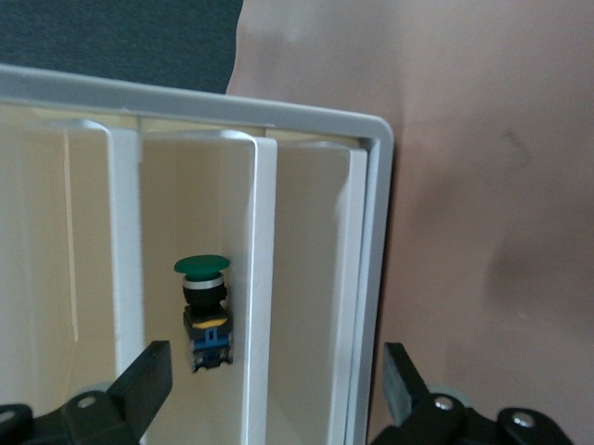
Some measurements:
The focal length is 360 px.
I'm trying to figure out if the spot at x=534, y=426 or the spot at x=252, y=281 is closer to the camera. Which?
The spot at x=534, y=426.

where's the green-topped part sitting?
It's in one of the compartments of the white divided bin.

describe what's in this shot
A wrist view of two black gripper fingers over a white divided bin holding a push button with a green cap, with a pinkish-brown surface to the right.

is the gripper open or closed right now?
The gripper is open, with its two fingers spread apart.

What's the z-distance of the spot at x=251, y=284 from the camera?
Approximately 19.4cm.

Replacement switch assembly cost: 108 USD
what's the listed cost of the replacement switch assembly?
108 USD

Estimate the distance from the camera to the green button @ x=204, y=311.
Approximately 25.8cm.

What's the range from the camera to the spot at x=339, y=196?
Approximately 23.8cm.

